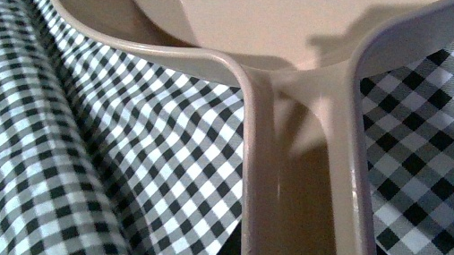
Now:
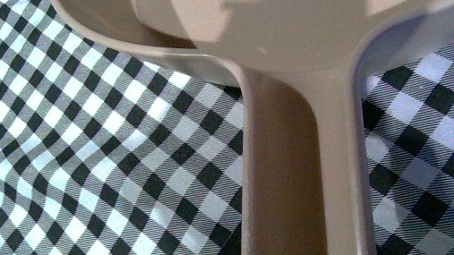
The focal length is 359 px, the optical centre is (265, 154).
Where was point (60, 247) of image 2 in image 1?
[199, 163]
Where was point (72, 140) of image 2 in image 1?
[219, 94]
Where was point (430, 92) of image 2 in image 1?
out of view
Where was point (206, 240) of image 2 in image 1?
hidden
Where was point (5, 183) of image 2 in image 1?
[169, 116]
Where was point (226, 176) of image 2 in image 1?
hidden
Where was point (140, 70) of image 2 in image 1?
hidden
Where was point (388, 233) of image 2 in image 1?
[439, 178]
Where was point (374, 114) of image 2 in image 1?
[444, 99]
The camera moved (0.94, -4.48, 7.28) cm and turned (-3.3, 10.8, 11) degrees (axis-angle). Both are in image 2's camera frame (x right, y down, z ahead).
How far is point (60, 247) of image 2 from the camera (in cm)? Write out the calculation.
In image 1: (199, 163)
Lens distortion: small
Corrected for the turn = (199, 163) rotated by (3.3, -10.8, -11) degrees = (127, 162)
Parallax in y = 162 - 247 = -85 px
Pixels from centre = 162 - 154 = 8 px
Depth = (focal length * move down - pixels from centre * move ahead) / parallax = (359 * (-4.48) - 8 * 7.28) / (-85) = (-1608.32 - 58.24) / (-85) = -1666.56 / (-85) = 19.6 cm
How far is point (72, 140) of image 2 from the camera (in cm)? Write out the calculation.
In image 1: (219, 94)
Lens distortion: small
Corrected for the turn = (219, 94) rotated by (3.3, -10.8, -11) degrees = (134, 86)
Parallax in x = 134 - 72 = 62 px
Pixels from centre = 134 - 265 = -131 px
Depth = (focal length * move right - pixels from centre * move ahead) / parallax = (359 * 0.94 - (-131) * 7.28) / 62 = (337.46 - (-953.68)) / 62 = 1291.14 / 62 = 20.8 cm
